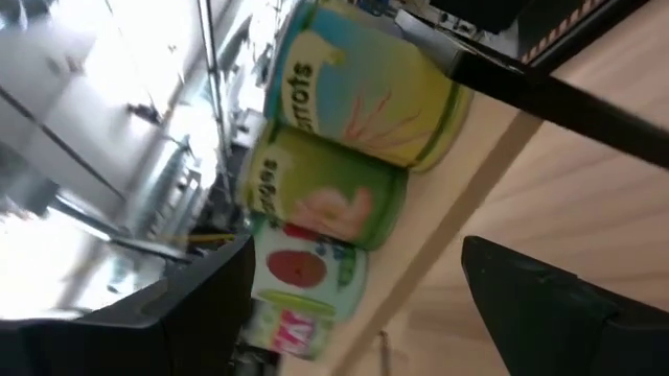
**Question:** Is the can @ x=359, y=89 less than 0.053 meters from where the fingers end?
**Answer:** No.

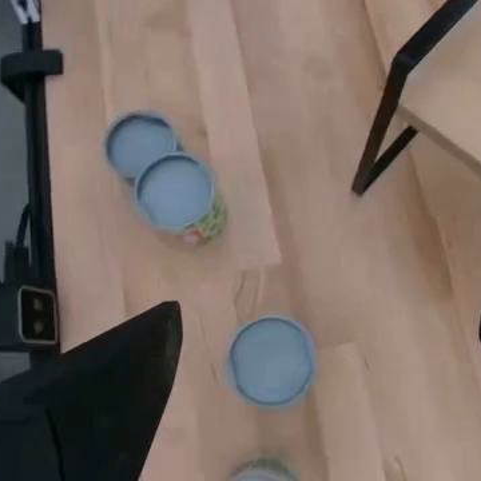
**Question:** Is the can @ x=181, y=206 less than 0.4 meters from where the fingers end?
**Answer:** Yes.

